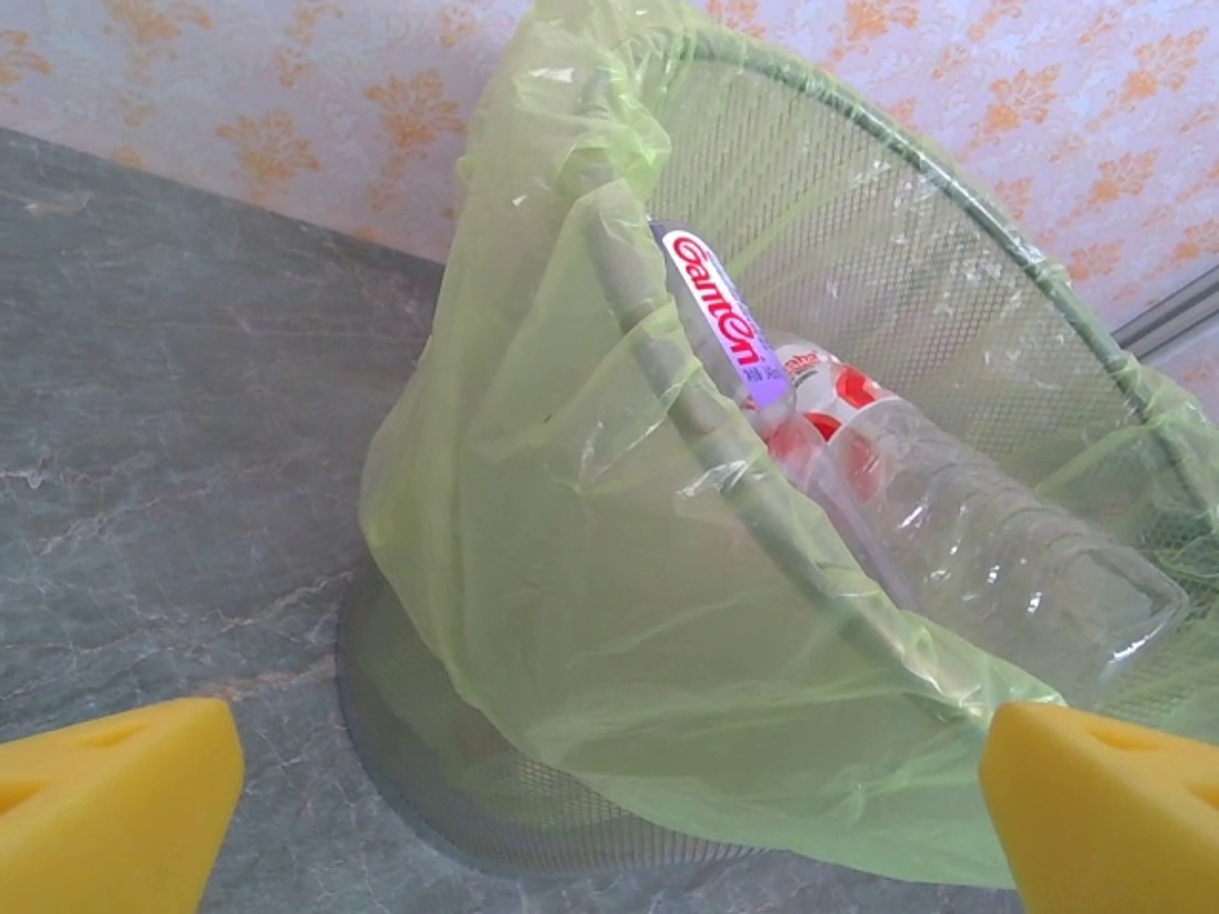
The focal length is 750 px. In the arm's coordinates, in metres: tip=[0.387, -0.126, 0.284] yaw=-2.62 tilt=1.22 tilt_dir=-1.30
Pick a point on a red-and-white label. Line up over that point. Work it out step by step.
Red-and-white label: pixel (722, 320)
Where the gripper would land: below the image
Error right in the image ≈ 0.052 m
Error up in the image ≈ 0.132 m
Image right, in the arm's axes = (cos(yaw), sin(yaw)) = (cos(-2.62), sin(-2.62)) = (-0.867, -0.498)
Image up, in the arm's axes = (-sin(yaw), cos(yaw)) = (0.498, -0.867)
Move = error right · image right + error up · image up = 0.052 · (-0.867, -0.498) + 0.132 · (0.498, -0.867) = (0.021, -0.140) m
Goal = tip + move = (0.387, -0.126) + (0.021, -0.140) = (0.408, -0.266) m
Length of the move = √(0.021² + (-0.140)²) = 0.142 m
Lined up before moving (within 0.02 m)? 0.142 ≥ 0.02, so no
